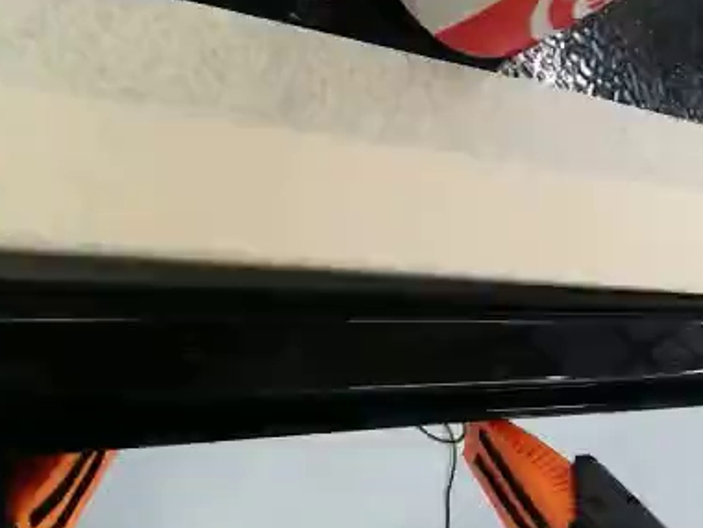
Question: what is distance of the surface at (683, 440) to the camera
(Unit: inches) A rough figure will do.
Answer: Its depth is about 57 in.

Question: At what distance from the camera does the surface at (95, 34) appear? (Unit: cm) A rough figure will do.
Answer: 9 cm.

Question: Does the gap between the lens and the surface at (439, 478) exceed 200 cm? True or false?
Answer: false

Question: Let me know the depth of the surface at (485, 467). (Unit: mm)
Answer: I'd say 166 mm.

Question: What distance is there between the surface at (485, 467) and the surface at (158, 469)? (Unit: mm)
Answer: About 828 mm.

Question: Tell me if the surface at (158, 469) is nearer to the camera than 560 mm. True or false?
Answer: false

